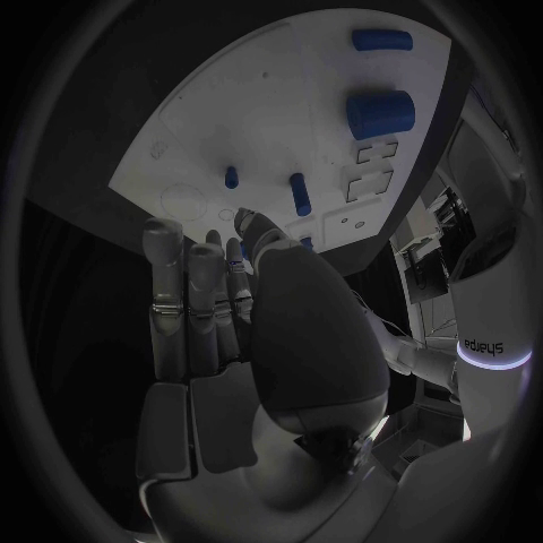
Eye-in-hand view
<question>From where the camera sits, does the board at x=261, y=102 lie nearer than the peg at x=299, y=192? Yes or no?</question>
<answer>Yes</answer>
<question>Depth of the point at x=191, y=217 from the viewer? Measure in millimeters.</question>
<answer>196 millimeters</answer>
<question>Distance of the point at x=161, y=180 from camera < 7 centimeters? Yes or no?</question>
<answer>No</answer>
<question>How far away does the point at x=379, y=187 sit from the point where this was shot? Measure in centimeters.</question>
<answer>17 centimeters</answer>
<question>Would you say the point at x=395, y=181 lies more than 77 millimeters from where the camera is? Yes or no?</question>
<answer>Yes</answer>
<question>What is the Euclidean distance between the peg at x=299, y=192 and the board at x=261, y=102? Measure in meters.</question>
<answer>0.08 meters</answer>
